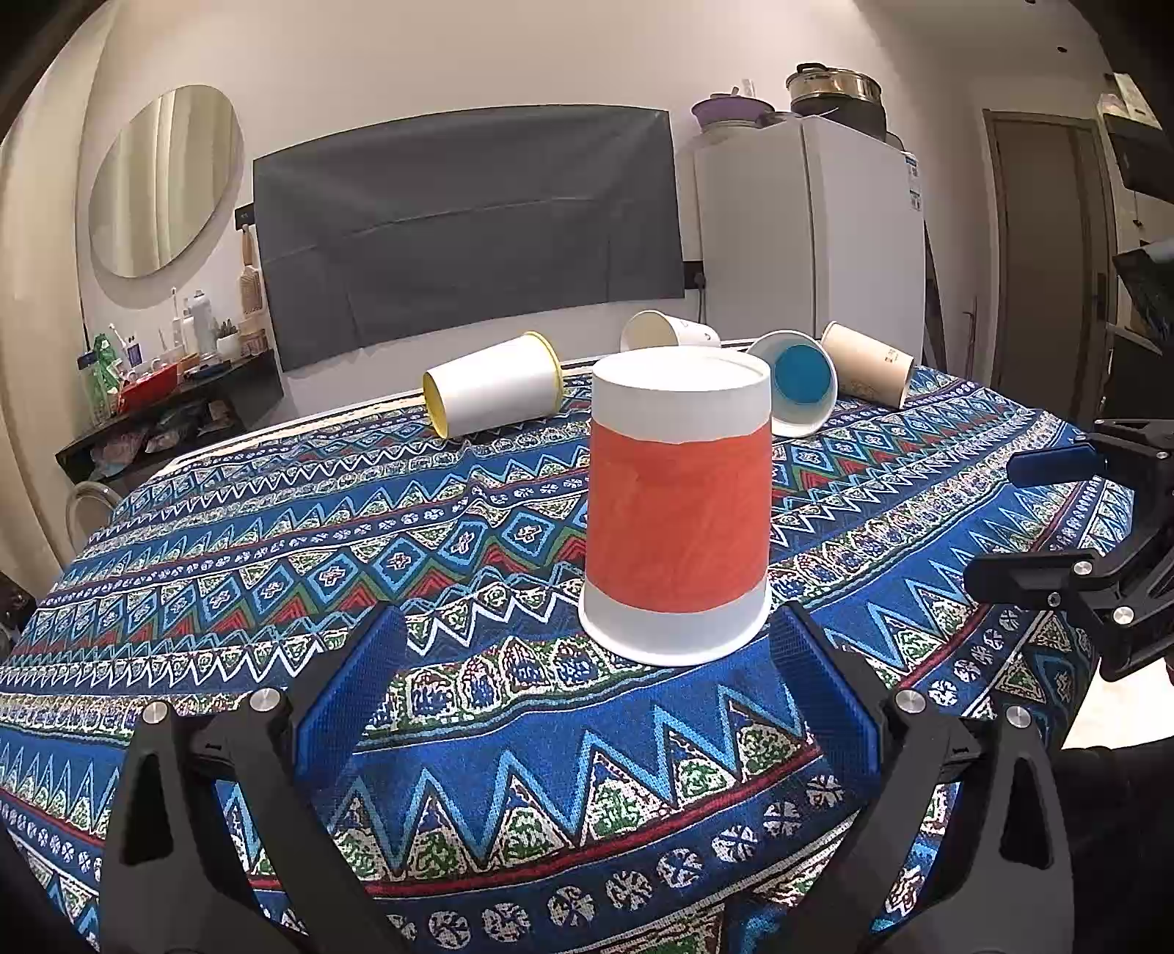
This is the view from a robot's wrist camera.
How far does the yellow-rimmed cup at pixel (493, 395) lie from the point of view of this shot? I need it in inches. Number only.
12.4

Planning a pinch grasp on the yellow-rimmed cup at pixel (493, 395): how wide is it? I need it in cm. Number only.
6.0

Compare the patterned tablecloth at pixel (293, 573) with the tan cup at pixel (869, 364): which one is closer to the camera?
patterned tablecloth

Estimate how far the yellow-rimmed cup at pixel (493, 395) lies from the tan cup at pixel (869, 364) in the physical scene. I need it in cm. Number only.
32.0

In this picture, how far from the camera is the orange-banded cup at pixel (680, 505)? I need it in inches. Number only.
4.7

